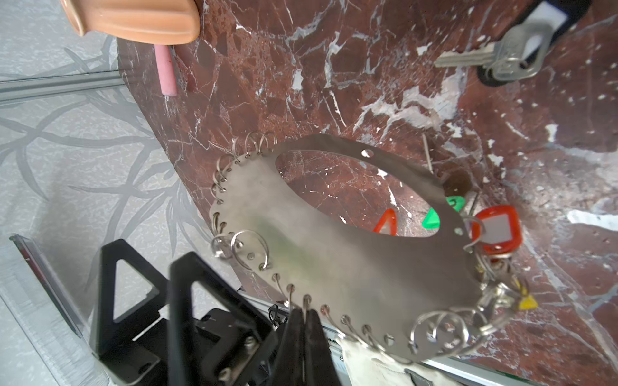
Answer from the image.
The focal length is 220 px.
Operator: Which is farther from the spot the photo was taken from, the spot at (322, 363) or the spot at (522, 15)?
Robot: the spot at (522, 15)
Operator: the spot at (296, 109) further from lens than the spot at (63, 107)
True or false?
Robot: false
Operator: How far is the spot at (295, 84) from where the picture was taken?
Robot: approximately 232 mm
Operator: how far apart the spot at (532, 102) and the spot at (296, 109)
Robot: approximately 189 mm
